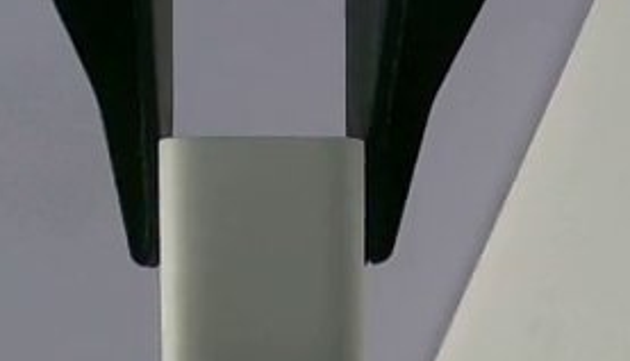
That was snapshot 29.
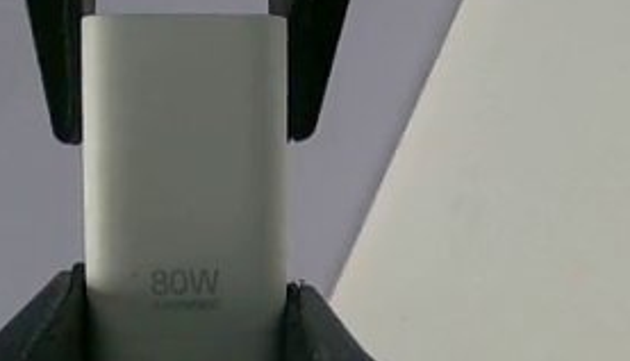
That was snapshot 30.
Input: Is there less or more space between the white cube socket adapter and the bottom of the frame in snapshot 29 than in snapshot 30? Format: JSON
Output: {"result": "less"}
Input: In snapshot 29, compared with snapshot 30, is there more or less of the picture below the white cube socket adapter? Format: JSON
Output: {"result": "less"}
